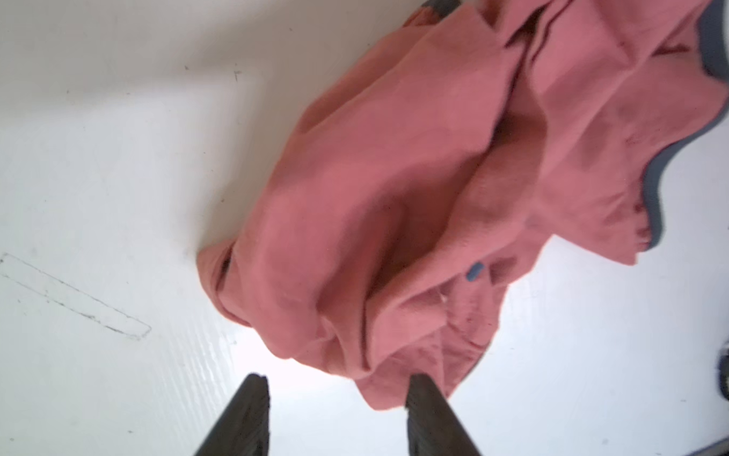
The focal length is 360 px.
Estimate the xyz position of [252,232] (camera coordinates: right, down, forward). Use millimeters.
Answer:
(-56, 1, 177)

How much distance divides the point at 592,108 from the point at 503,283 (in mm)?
123

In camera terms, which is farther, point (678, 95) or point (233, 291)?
point (678, 95)

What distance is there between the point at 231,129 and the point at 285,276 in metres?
0.09

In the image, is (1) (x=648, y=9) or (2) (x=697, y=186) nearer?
(1) (x=648, y=9)

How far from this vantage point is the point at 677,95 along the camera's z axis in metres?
0.24

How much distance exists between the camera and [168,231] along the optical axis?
0.21 meters

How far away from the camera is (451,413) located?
0.278 feet

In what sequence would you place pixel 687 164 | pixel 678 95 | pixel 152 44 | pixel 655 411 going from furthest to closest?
pixel 655 411, pixel 687 164, pixel 678 95, pixel 152 44

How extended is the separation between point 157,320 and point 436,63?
0.707ft

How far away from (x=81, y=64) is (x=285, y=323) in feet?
0.58

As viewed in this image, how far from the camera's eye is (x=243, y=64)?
20.3cm

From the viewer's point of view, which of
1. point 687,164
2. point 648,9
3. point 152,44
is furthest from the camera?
point 687,164

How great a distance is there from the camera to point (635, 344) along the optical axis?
33.5 cm

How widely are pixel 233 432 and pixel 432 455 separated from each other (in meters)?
0.04

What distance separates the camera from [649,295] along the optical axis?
32.8cm

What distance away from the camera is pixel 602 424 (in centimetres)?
34.5

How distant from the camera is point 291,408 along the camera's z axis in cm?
26.3

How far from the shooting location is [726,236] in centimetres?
33.5

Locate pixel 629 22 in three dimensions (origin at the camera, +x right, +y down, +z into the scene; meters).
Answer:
(0.111, -0.082, 0.152)

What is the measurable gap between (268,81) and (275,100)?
0.037 feet

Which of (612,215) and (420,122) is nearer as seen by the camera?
(420,122)

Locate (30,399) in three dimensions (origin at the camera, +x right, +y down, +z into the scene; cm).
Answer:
(-20.5, 9.7, 21.6)
